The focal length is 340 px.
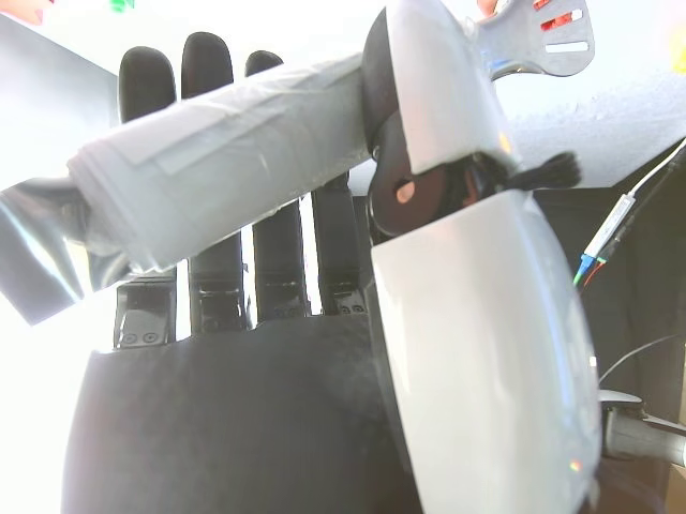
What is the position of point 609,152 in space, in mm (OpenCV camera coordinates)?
(378, -176, 469)

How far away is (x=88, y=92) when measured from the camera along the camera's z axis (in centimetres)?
34.3

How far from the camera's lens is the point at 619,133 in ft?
1.320

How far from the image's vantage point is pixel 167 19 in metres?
0.257

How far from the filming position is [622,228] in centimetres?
40.9

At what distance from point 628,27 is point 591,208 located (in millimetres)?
505

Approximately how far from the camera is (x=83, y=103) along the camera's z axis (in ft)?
1.118

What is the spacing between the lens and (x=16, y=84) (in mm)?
292

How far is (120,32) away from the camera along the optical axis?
0.271 m

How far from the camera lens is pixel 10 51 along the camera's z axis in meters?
0.282

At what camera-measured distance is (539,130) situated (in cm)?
41.6

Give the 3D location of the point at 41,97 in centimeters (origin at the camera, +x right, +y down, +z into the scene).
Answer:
(-29.4, -17.2, 31.1)

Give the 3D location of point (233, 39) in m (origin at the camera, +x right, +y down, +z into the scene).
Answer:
(-0.094, -0.199, 0.278)
